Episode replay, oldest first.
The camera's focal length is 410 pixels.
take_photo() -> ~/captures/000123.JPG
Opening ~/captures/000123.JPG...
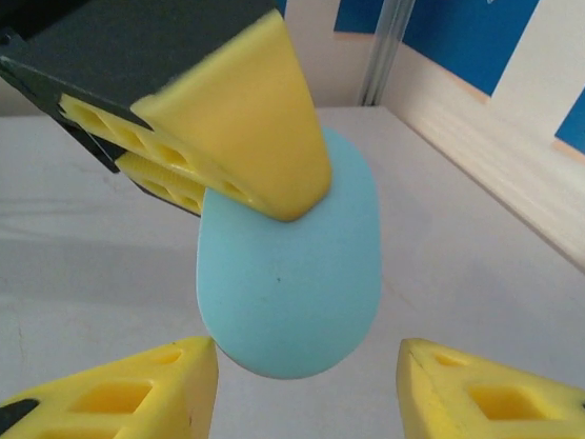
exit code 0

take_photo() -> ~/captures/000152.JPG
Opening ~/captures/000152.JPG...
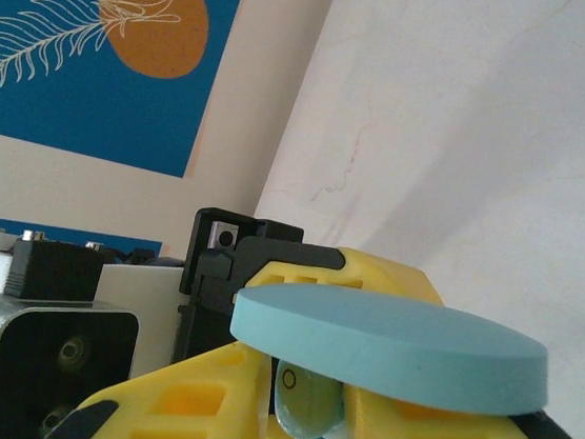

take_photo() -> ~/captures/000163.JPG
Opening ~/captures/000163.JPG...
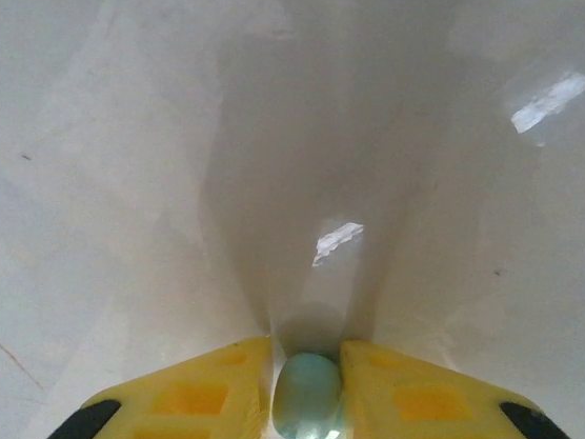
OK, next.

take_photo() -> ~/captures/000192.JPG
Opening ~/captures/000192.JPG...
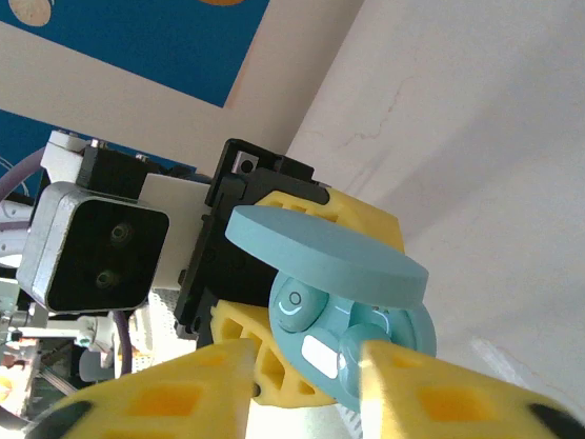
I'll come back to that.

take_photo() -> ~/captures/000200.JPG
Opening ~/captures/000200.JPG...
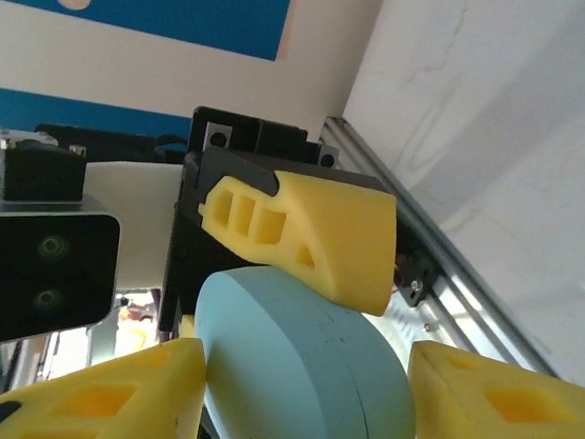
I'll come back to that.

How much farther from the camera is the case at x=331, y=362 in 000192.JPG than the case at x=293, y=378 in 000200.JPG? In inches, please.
1.7 inches
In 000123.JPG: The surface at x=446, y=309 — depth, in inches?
Around 18.0 inches
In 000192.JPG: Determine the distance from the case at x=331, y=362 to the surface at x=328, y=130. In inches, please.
Around 23.3 inches
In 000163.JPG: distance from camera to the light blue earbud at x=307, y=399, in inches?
Around 3.3 inches
